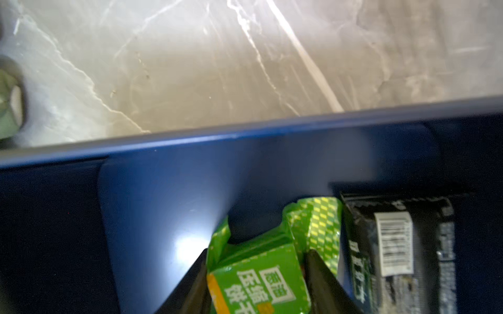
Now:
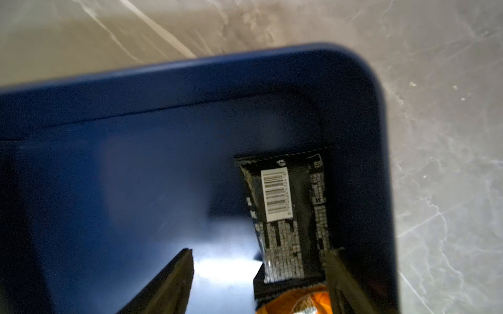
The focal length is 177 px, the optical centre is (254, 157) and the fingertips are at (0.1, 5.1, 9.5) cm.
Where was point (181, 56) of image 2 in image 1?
[325, 102]
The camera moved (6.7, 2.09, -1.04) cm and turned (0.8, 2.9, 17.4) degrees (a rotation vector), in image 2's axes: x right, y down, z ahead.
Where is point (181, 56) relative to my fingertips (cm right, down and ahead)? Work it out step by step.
Match in image 1: (325, 102)
Lens distortion: small
Without the rotation = (325, 102) rotated by (-0.8, -2.9, -17.4) degrees = (296, 89)
Shift in x = 296 - 181 = 115 px
Pixels from centre = 296 - 254 = 42 px
Depth = (focal length * move right - pixels from centre * move ahead) / shift = (177 * 6.7 - 42 * (-1.04)) / 115 = (1185.9 - (-43.68)) / 115 = 1229.58 / 115 = 10.7 cm
Right of the camera ≈ -4.4 cm
Down from the camera ≈ -5.7 cm
From the fingertips = (right, down, depth) - fingertips = (-4.4, -5.7, 10.7) - (0.1, 5.1, 9.5) = (-4.5, -10.8, 1.2) cm
Between the fingers? no
